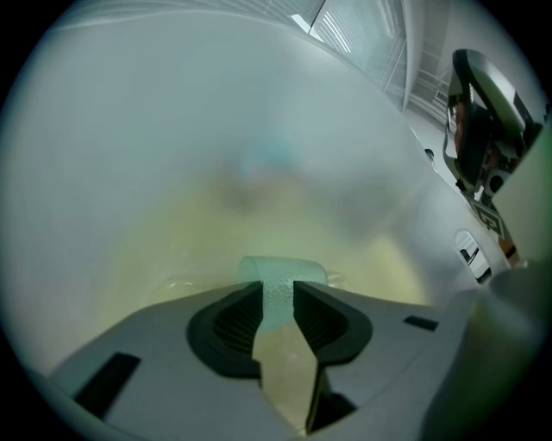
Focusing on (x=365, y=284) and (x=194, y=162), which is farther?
(x=365, y=284)

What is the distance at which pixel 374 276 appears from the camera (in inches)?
11.18

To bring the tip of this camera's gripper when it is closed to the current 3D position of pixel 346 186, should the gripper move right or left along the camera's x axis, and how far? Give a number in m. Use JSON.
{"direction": "right", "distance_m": 0.169}

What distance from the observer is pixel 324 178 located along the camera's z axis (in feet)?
0.985

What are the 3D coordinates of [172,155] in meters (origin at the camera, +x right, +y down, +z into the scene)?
(-0.223, -0.137, 0.216)

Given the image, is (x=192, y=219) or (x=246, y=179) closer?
(x=192, y=219)

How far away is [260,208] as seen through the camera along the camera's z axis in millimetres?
260

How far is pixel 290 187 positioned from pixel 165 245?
285 mm

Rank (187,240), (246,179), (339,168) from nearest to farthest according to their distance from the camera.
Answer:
(187,240), (246,179), (339,168)

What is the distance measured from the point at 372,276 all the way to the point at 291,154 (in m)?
0.373

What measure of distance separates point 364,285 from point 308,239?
0.203m

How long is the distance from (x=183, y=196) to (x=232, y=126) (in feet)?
0.624

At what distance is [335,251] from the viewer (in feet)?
0.919

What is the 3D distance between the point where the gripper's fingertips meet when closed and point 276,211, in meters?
0.172

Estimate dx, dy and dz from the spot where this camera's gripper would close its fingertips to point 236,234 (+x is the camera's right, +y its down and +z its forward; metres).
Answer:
(-0.086, -0.025, 0.131)

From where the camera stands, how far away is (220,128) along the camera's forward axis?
9.64 inches

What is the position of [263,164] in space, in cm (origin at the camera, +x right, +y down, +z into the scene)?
(-3.0, -12.0, 26.9)

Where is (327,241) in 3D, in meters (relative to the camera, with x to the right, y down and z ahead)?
(0.112, 0.050, 0.280)

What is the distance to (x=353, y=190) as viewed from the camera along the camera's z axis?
1.015 feet

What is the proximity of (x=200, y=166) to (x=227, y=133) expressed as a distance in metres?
0.097

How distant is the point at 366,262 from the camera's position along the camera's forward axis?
29.1 centimetres

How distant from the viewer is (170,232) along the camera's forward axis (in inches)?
8.30

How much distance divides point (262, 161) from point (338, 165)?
0.197 meters

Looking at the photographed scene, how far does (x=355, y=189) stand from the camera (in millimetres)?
311

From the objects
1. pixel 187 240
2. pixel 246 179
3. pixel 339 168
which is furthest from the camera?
pixel 339 168

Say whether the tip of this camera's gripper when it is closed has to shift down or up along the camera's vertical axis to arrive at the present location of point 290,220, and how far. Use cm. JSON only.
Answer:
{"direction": "up", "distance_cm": 5.3}

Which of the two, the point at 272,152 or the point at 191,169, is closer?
the point at 191,169
